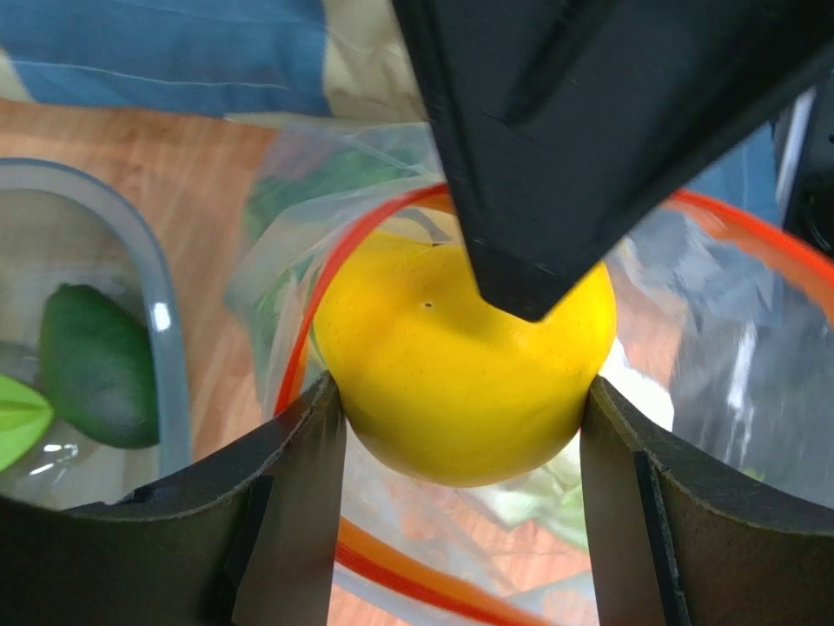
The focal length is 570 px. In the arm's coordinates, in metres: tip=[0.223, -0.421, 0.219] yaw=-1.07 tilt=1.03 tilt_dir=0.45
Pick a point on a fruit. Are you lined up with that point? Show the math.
Fruit: pixel (431, 352)
Spot straight below the gripper: (469, 389)
Offset right in the picture ≈ -0.010 m
Offset up in the picture ≈ 0.007 m
Picture right, in the arm's axes = (cos(yaw), sin(yaw)) = (cos(-1.07), sin(-1.07)) = (0.480, -0.877)
Picture up, in the arm's axes = (-sin(yaw), cos(yaw)) = (0.877, 0.480)
Move = offset right · picture right + offset up · picture up = -0.010 · (0.480, -0.877) + 0.007 · (0.877, 0.480) = (0.001, 0.012) m
New position = tip + move = (0.223, -0.421) + (0.001, 0.012) = (0.224, -0.409) m
Distance to move = √(0.001² + 0.012²) = 0.012 m
Lined up (within 0.02 m)? 0.012 < 0.02, so yes
